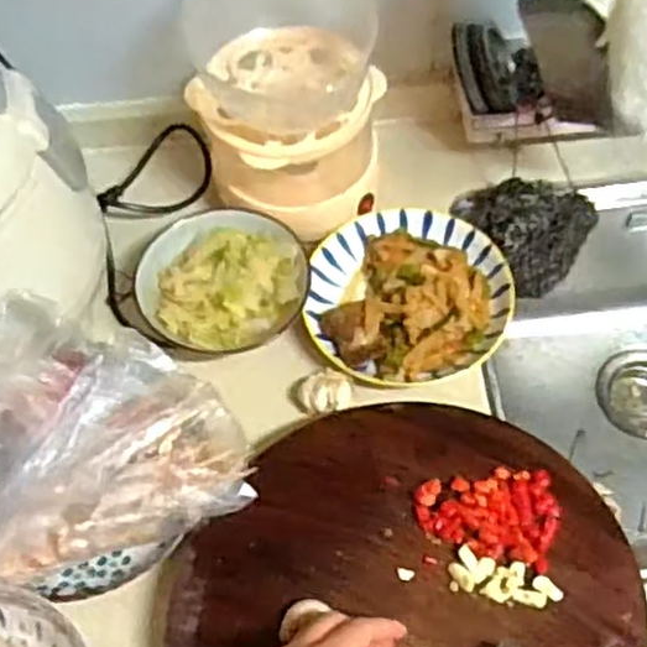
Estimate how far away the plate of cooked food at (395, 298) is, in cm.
69.7
